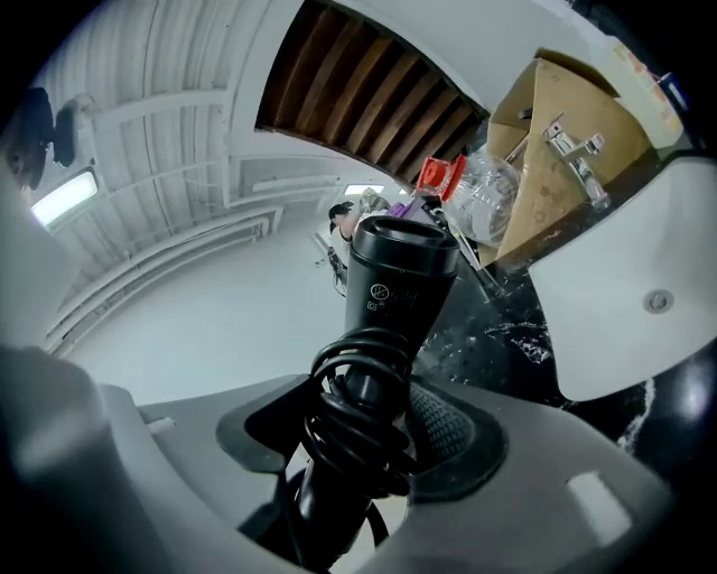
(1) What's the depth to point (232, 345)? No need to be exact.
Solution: 5 ft
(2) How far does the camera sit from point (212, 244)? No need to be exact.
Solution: 5 ft
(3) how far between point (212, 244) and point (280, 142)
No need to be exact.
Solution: 5 ft
